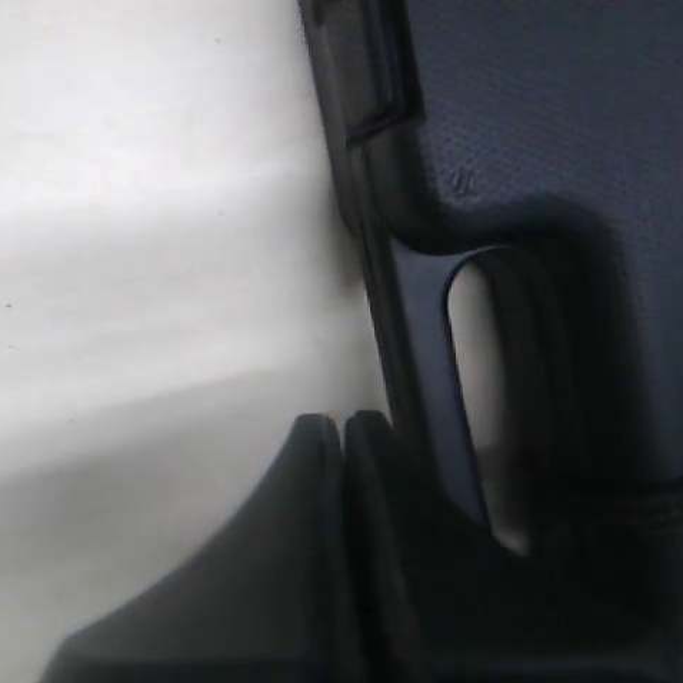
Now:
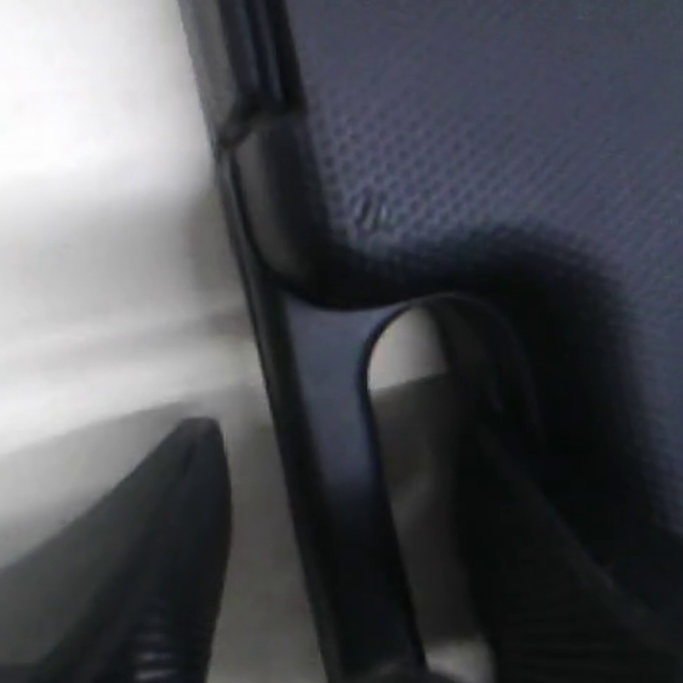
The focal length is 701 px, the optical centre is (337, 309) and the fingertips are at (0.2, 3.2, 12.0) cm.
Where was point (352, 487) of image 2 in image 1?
[440, 384]
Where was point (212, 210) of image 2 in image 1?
[329, 198]
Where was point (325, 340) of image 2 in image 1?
[421, 276]
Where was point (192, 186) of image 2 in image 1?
[315, 179]
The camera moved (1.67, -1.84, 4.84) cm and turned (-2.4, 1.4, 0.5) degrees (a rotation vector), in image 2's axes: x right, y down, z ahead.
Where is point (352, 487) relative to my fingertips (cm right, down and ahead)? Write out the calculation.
Match in image 1: (440, 384)
Lens distortion: small
With the camera's turn undone = (440, 384) rotated by (2.4, -1.4, -0.5) degrees = (423, 353)
Parallax in y = 353 - 487 = -134 px
Pixels from centre = 353 - 309 = 44 px
Depth = (focal length * move down - pixels from centre * move ahead) / parallax = (701 * (-1.84) - 44 * 4.84) / (-134) = (-1289.84 - 212.96) / (-134) = -1502.8 / (-134) = 11.2 cm
Right of the camera = (x - centre x) * depth / focal length = (352 - 337) * 11.2 / 701 = 0.2 cm
Down from the camera = (y - centre y) * depth / focal length = (487 - 309) * 11.2 / 701 = 2.8 cm
From the fingertips = (right, down, depth) - fingertips = (0.2, 2.8, 11.2) - (0.2, 3.2, 12.0) = (0.0, -0.4, -0.8) cm
Between the fingers? yes
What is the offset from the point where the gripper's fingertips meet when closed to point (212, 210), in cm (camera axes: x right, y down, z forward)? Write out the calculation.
Match in image 1: (329, 198)
Lens distortion: small
With the camera's turn undone = (329, 198) rotated by (2.4, -1.4, -0.5) degrees = (311, 168)
Parallax in x = 311 - 212 = 99 px
Pixels from centre = 311 - 337 = -26 px
Depth = (focal length * move right - pixels from centre * move ahead) / parallax = (701 * 1.67 - (-26) * 4.84) / 99 = (1170.67 - (-125.84)) / 99 = 1296.51 / 99 = 13.1 cm
Right of the camera = (x - centre x) * depth / focal length = (212 - 337) * 13.1 / 701 = -2.3 cm
Down from the camera = (y - centre y) * depth / focal length = (210 - 309) * 13.1 / 701 = -1.9 cm
From the fingertips = (right, down, depth) - fingertips = (-2.3, -1.9, 13.1) - (0.2, 3.2, 12.0) = (-2.5, -5.1, 1.1) cm
Between the fingers? no
